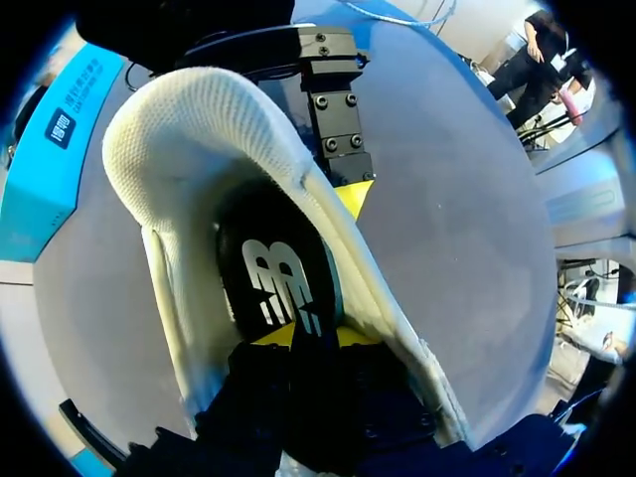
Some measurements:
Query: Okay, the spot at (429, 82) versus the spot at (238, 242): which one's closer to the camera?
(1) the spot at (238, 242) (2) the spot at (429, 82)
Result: 1
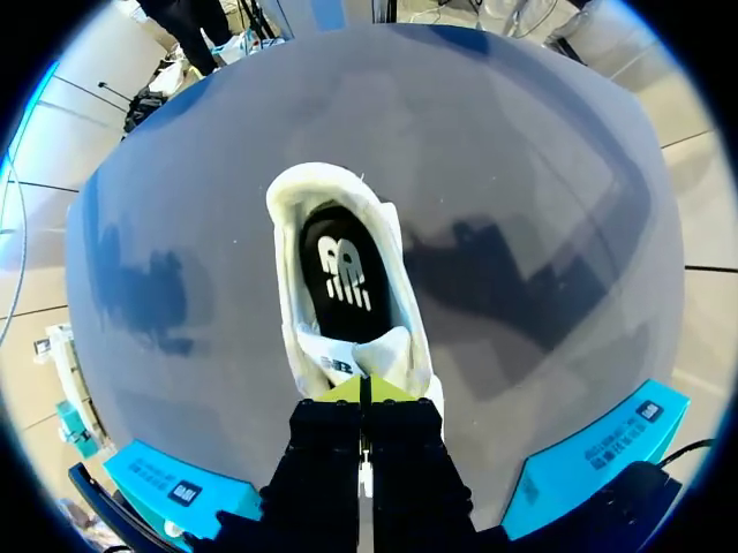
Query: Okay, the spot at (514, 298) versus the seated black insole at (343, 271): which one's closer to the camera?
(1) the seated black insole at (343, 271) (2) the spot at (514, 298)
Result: 1
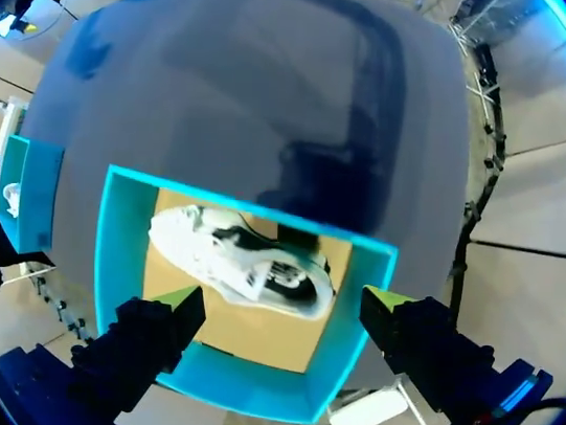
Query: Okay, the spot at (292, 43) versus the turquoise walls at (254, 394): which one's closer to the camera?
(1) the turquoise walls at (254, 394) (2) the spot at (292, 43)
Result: 1
